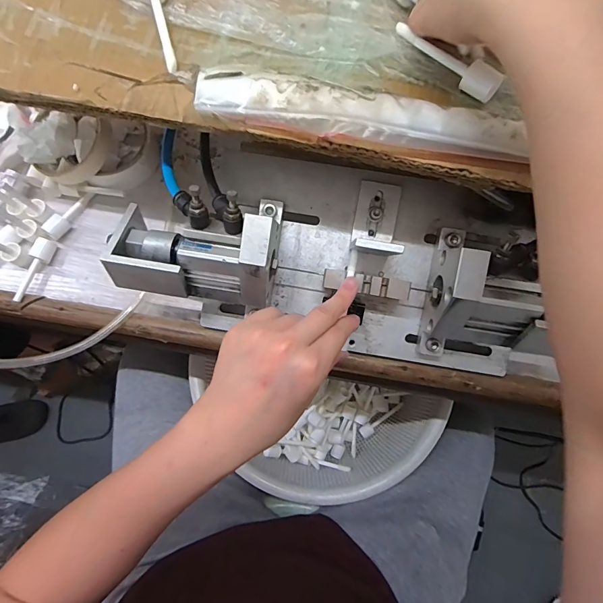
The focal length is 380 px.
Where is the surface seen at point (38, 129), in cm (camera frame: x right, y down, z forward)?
(-24.7, -16.2, 35.8)

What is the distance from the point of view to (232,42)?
26.7 cm

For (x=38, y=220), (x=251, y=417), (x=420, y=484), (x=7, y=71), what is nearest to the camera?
(x=251, y=417)

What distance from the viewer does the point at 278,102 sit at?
0.790ft

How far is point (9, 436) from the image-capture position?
100.1 cm

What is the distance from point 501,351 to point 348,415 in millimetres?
296

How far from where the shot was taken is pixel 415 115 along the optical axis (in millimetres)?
237

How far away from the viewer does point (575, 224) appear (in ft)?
0.543

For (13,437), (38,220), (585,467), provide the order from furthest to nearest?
(13,437) > (38,220) > (585,467)

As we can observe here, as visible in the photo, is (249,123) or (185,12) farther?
(185,12)

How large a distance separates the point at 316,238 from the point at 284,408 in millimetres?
161

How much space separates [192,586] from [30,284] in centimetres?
32.5

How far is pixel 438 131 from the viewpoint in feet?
0.775

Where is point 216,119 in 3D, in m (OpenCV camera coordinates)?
(-0.056, -0.120, 0.251)

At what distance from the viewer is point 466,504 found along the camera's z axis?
0.483 meters

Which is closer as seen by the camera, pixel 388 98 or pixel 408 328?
pixel 388 98

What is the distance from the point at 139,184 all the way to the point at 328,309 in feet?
0.839

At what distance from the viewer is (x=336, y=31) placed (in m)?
0.267

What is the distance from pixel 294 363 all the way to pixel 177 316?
0.179 m

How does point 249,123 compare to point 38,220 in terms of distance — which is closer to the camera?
point 249,123

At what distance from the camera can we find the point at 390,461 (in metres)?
0.518

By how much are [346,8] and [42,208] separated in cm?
32.7

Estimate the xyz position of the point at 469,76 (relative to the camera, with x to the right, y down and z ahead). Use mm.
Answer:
(109, -146, 246)
